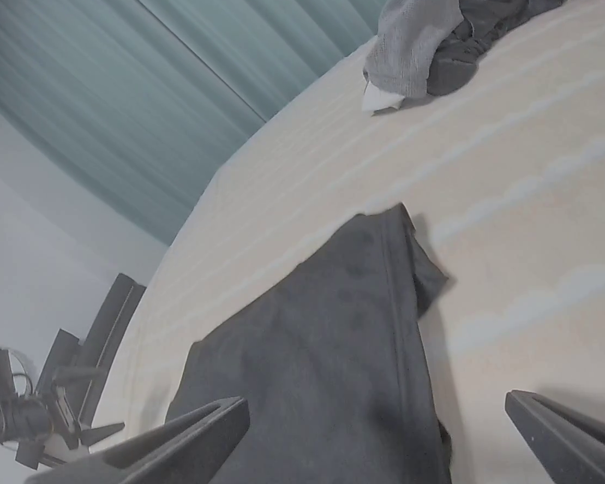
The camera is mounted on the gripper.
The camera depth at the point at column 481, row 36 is 26.7 cm.
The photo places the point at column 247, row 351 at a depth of 22.5 cm.
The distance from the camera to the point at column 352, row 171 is 32.3 cm.
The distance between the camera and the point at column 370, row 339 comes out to 14.8 cm.
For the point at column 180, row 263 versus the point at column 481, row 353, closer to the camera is the point at column 481, row 353.
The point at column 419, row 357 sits 12.2 cm from the camera.
